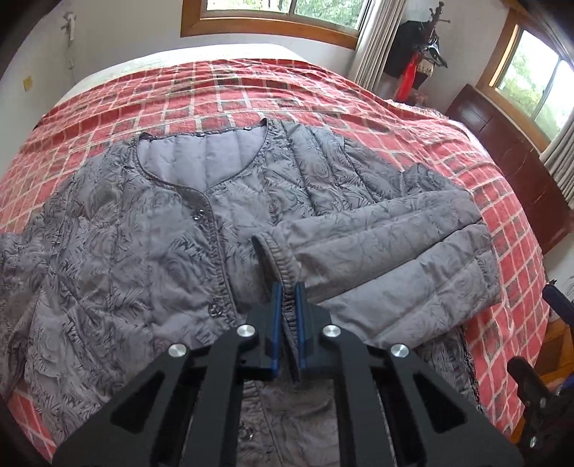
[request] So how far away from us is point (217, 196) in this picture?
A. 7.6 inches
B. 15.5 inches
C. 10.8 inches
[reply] A.
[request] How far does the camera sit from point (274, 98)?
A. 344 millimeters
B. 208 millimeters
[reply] A.
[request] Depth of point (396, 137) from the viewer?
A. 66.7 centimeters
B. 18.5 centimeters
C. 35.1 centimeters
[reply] C.
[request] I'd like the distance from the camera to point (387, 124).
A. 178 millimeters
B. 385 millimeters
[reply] B.
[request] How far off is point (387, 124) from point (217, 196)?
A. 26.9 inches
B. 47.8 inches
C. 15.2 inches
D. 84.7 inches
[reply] C.
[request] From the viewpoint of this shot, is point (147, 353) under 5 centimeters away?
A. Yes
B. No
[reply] B.
